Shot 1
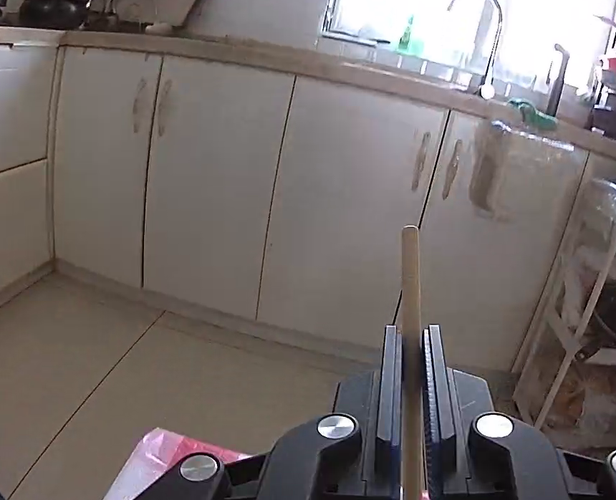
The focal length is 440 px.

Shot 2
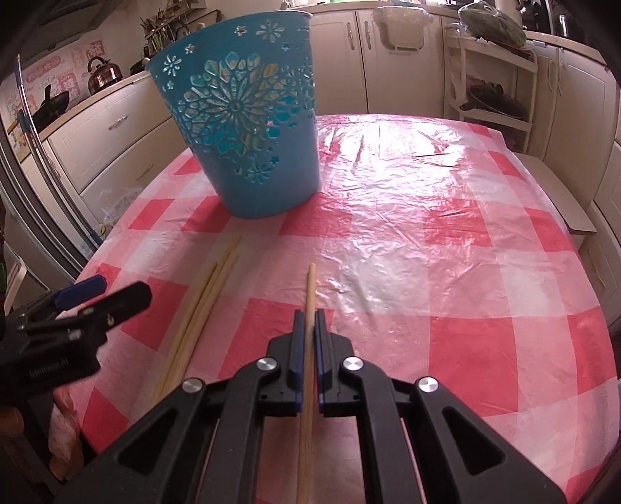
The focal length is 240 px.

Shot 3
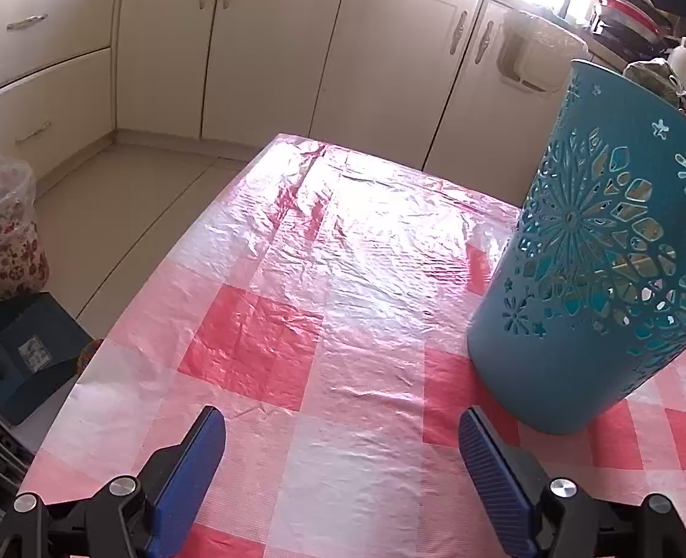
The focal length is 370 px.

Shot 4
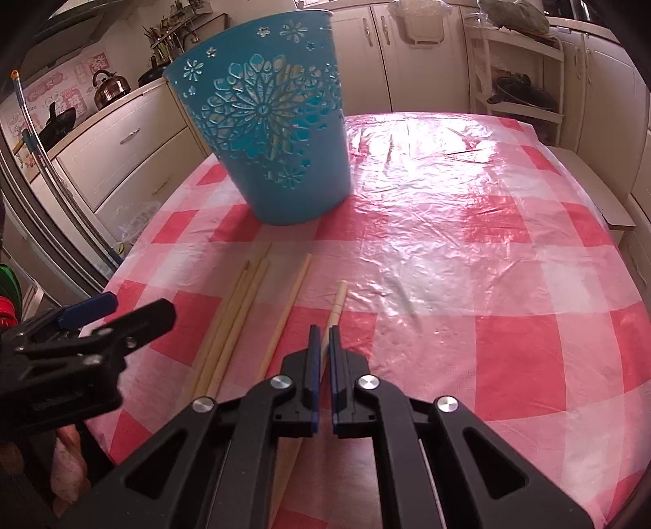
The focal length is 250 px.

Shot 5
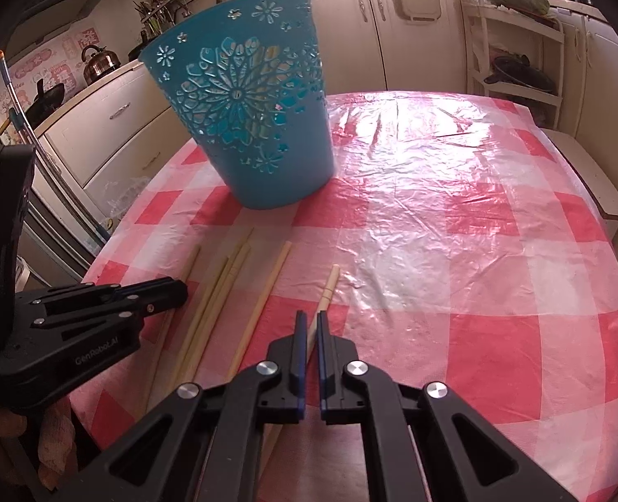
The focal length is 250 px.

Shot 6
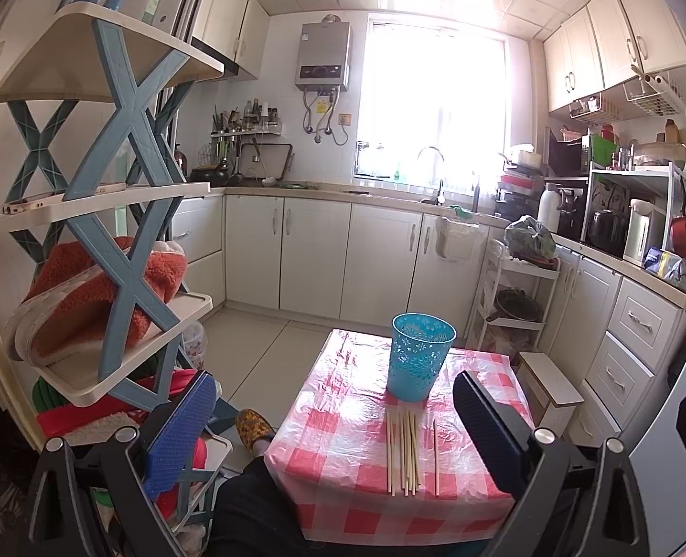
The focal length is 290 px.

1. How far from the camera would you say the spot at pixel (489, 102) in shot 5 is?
23.9 centimeters.
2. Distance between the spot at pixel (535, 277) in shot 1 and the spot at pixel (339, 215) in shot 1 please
53.3 centimeters.
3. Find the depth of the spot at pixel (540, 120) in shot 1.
88.3 centimeters.
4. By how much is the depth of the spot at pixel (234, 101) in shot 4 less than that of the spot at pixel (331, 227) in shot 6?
143.9 centimeters.
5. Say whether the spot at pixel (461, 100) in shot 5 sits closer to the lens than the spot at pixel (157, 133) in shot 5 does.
Yes.
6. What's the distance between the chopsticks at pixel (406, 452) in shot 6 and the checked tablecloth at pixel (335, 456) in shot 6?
12.7 centimeters.
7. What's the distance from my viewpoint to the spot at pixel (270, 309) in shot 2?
14.2 centimeters.
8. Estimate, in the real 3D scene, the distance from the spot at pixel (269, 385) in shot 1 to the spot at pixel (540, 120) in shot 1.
93.8 centimeters.
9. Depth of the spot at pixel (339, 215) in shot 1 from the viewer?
108.5 centimeters.
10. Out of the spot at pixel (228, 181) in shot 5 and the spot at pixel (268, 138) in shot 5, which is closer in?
The spot at pixel (268, 138) in shot 5.
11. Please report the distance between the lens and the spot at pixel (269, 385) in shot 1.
111.6 centimeters.
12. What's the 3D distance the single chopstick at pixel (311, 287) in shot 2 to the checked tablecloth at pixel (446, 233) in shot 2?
10.7 centimeters.
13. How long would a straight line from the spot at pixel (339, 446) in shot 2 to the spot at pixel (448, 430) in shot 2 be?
6.3 centimeters.
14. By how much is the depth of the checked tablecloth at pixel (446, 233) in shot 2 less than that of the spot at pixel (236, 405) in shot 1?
87.4 centimeters.
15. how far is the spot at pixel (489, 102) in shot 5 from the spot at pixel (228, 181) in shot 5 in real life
35.5 centimeters.
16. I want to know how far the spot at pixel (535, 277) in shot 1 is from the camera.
103.3 centimeters.
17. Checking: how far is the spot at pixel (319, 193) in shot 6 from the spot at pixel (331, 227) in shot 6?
19.6 centimeters.
